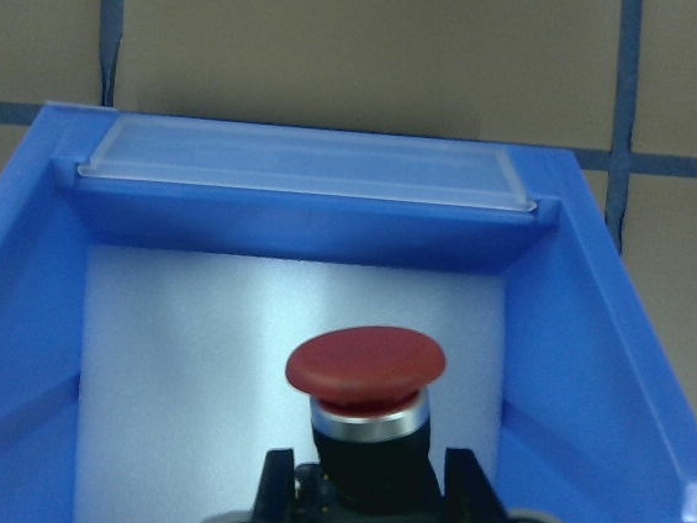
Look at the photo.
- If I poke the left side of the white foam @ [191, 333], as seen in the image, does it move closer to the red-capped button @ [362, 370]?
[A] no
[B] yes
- B
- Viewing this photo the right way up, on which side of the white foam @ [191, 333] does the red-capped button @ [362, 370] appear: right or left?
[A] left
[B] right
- B
